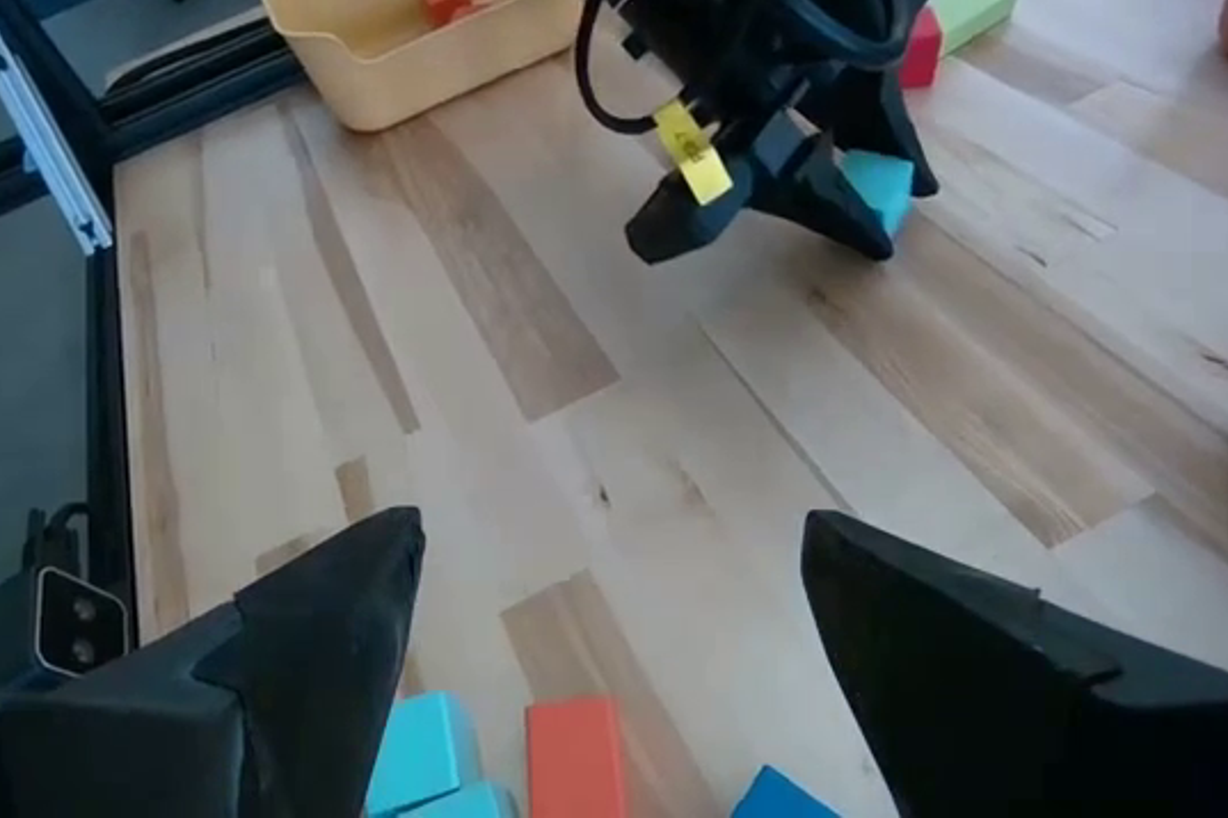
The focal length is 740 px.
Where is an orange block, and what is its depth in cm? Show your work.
Position in the image: (575, 757)
Edge pixels: (529, 759), (621, 756)
Span in pixels = √((621 − 529)² + (759 − 756)²) = 92 px
Actual span ≈ 2.8 cm
Distance = focal length × actual span / span in pixels = 740 × 2.8 / 92 = 22.5 cm
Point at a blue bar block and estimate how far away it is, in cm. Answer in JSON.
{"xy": [428, 764], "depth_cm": 22.1}
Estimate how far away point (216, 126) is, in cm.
58.2
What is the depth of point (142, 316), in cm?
45.2
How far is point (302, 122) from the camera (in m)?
0.553
